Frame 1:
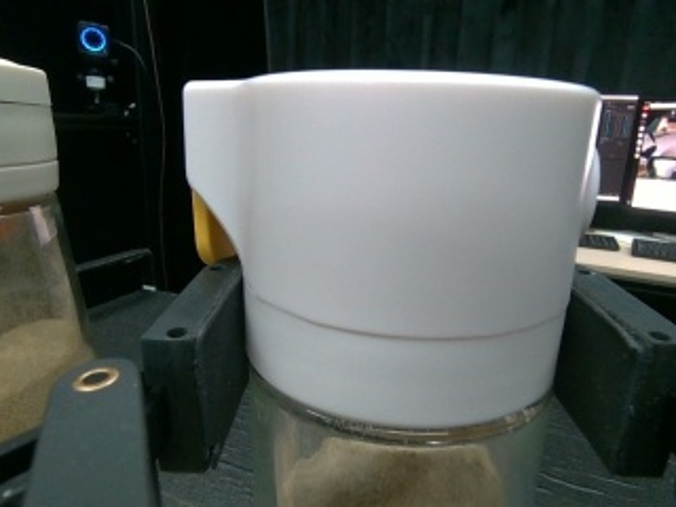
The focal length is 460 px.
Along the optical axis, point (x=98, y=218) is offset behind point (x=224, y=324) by 115 cm.
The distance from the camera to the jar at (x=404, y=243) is 6 cm.
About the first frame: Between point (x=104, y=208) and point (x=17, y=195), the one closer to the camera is point (x=17, y=195).
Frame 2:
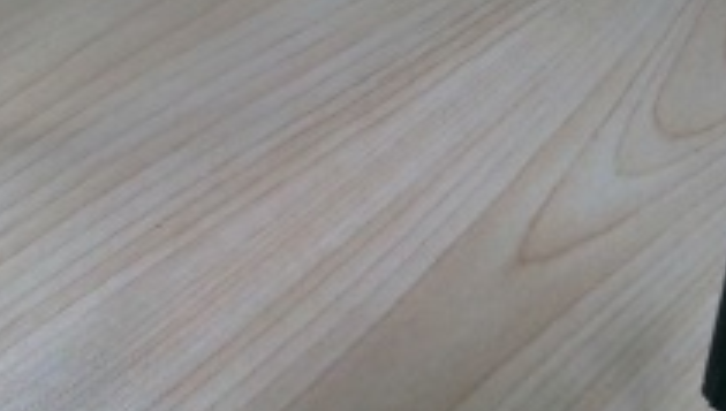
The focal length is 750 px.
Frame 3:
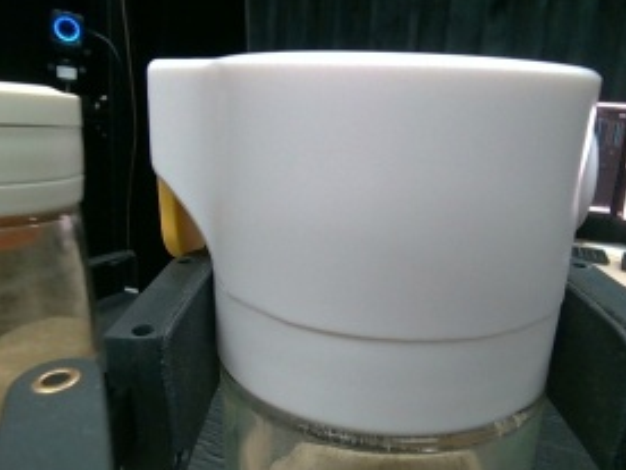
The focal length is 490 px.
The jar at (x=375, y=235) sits 6 cm from the camera.
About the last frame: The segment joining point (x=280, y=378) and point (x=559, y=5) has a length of 197 cm.
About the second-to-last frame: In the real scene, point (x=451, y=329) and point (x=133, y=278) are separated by 4 cm, point to point.
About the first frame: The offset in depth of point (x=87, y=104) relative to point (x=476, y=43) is -63 cm.
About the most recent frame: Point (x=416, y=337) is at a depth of 7 cm.
